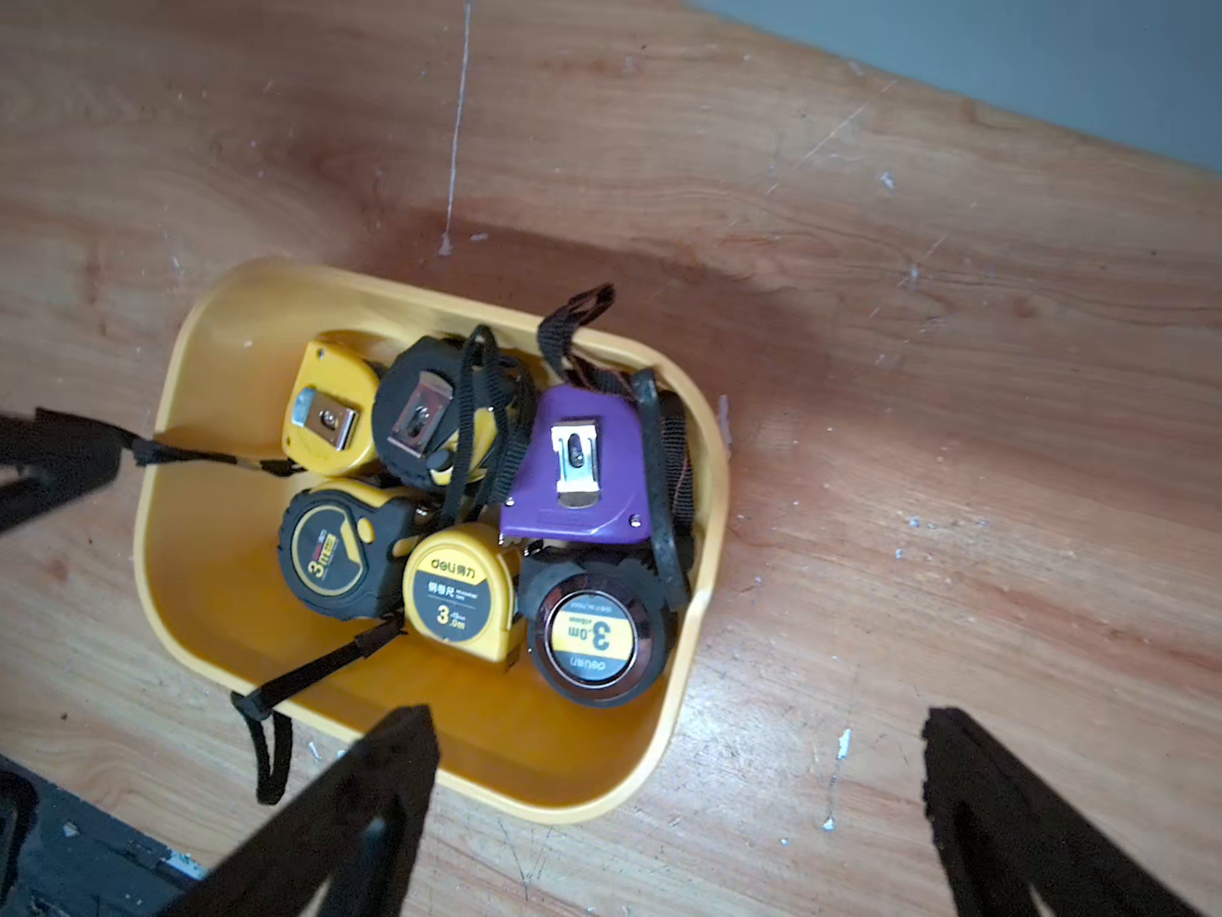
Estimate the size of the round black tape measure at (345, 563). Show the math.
Real size ≈ 5.9 cm
Opposite edges: (328, 615), (371, 486)
Size in the image = √((371 − 328)² + (615 − 486)²) = 136 px
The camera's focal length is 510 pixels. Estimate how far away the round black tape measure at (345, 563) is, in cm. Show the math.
Distance from the camera = focal length × real size ÷ size in the image = 510 × 5.9 ÷ 136 = 22.1 cm
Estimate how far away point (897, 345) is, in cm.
22.8
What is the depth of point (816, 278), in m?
0.23
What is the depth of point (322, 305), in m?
0.24
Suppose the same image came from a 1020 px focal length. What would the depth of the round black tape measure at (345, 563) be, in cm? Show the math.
Distance from the camera = focal length × real size ÷ size in the image = 1020 × 5.9 ÷ 136 = 44.2 cm
